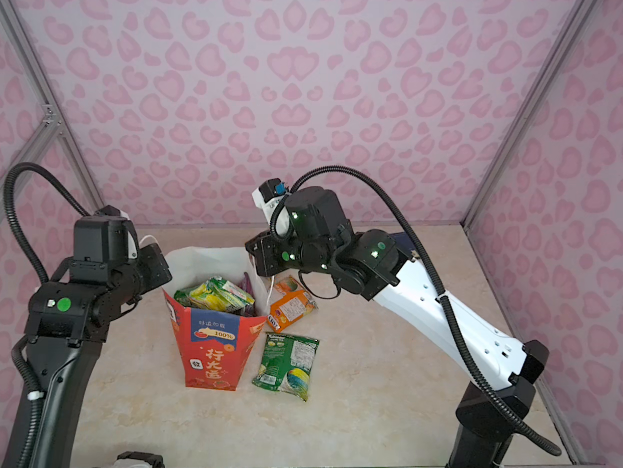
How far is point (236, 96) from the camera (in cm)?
94.1
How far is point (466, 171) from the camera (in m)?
1.119
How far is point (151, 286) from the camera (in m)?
0.592
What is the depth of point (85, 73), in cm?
88.7
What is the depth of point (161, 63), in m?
0.880
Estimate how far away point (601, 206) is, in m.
0.790
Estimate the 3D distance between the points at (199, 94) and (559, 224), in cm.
93.5
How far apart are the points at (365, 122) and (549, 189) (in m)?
0.483
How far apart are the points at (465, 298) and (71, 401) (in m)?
1.007
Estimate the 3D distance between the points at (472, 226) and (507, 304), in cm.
29.4
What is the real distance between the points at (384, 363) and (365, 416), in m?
0.146
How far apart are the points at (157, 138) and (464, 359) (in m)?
0.914
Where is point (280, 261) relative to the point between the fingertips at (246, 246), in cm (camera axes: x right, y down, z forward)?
6.0, 2.6, -9.5
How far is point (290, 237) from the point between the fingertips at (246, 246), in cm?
13.3
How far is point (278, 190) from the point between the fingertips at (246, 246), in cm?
14.5
